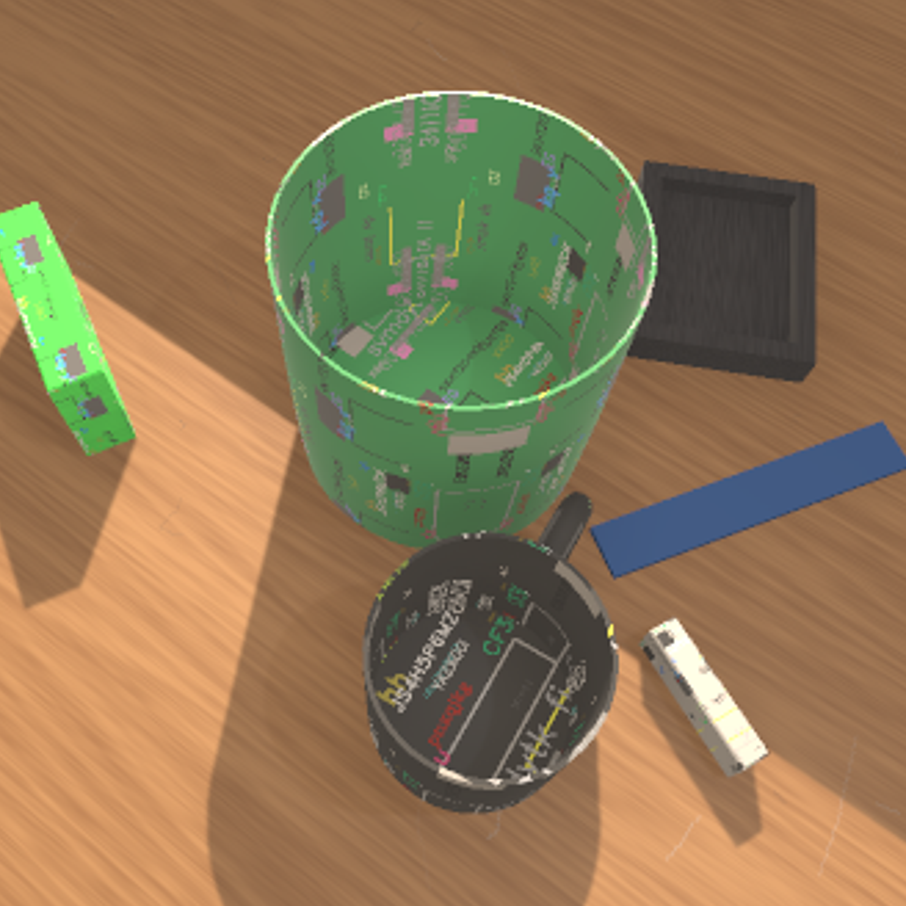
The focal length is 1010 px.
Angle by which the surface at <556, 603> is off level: 90 degrees
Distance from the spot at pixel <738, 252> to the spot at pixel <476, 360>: 12.1 cm
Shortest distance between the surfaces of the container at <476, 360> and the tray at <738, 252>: 2.4 cm
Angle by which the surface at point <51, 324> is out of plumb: 90 degrees
